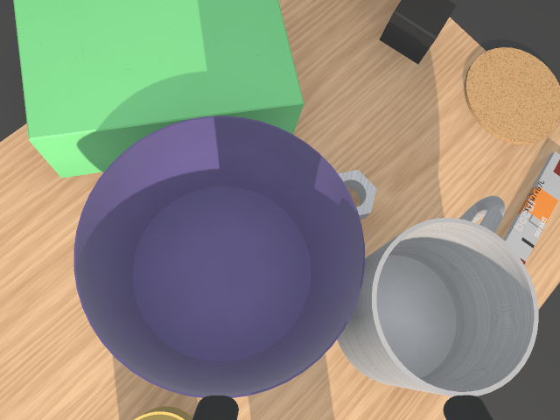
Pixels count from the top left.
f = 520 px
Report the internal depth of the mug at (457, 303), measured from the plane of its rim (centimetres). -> 9.2 cm
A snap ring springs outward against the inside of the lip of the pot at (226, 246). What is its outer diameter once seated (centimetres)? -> 14.7 cm
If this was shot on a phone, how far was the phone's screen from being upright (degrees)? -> 73 degrees
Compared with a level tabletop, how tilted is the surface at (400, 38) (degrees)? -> 90 degrees
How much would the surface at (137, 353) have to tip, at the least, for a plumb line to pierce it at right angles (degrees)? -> 79 degrees
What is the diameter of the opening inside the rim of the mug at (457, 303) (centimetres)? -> 8.6 cm
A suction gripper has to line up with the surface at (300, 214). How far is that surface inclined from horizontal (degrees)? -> 70 degrees
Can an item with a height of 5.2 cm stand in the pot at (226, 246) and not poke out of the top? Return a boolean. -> True
